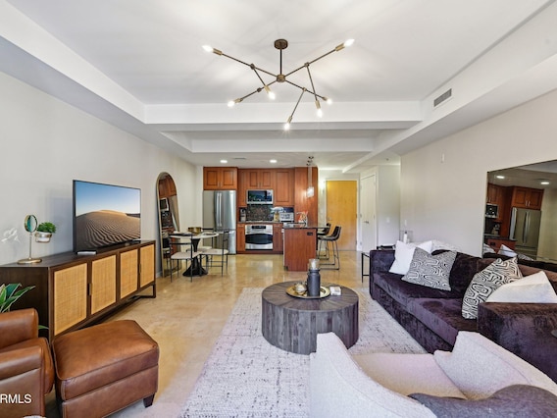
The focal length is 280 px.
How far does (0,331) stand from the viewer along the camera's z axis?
5.47 ft

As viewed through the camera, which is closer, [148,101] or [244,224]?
[148,101]

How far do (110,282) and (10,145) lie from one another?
157cm

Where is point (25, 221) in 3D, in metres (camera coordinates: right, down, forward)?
(-2.23, 0.11, 2.43)

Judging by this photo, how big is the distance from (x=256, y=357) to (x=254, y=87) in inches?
113

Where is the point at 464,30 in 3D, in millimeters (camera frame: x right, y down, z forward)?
(1481, -1420, 2255)

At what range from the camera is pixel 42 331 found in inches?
88.8

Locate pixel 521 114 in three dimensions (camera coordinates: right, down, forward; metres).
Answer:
(2.42, -0.94, 2.82)

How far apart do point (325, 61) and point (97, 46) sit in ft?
6.79

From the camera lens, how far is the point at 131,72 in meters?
2.92

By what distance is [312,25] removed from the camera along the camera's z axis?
2188 mm

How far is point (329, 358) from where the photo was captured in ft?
3.81

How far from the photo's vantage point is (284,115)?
12.6 ft

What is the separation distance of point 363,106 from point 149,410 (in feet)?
12.8

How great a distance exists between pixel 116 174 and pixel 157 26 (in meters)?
2.42

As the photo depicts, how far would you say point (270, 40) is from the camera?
2.39 meters

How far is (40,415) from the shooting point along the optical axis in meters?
1.41

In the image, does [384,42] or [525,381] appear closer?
[525,381]

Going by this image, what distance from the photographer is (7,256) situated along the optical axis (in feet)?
7.87

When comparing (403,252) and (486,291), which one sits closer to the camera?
(486,291)

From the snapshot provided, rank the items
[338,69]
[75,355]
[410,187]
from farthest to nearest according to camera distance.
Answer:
[410,187]
[338,69]
[75,355]

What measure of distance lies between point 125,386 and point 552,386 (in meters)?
2.08

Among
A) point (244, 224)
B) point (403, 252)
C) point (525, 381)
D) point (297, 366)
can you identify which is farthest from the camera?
point (244, 224)
